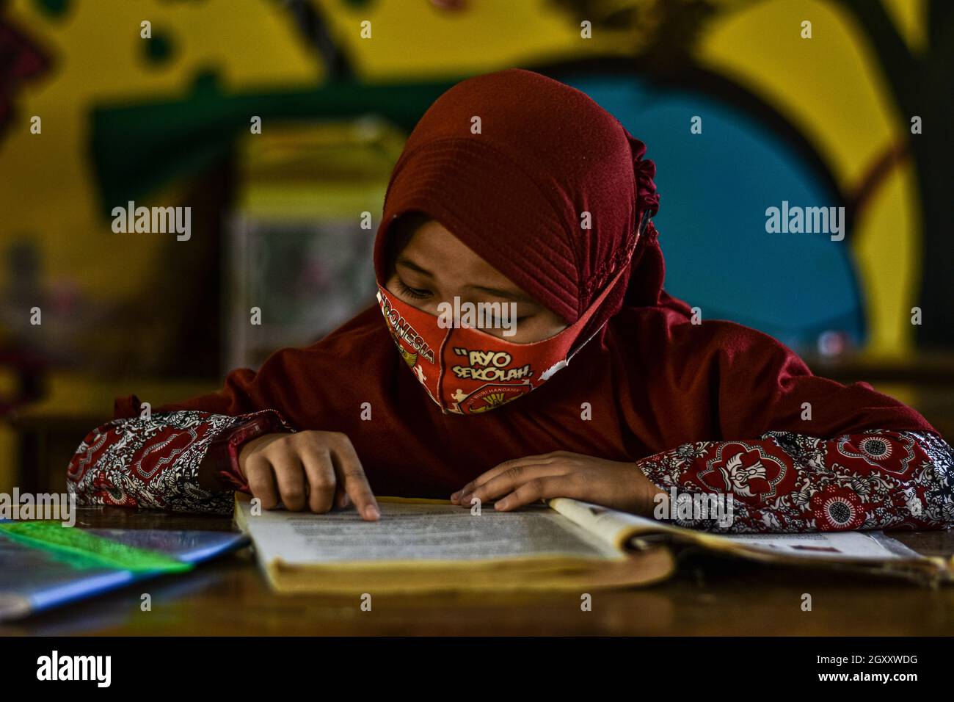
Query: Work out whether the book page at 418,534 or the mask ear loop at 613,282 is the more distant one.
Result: the mask ear loop
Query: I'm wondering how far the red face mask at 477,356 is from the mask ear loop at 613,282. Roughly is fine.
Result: Roughly 11cm in a straight line.
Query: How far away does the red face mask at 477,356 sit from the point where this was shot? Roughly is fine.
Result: Its depth is about 95cm.
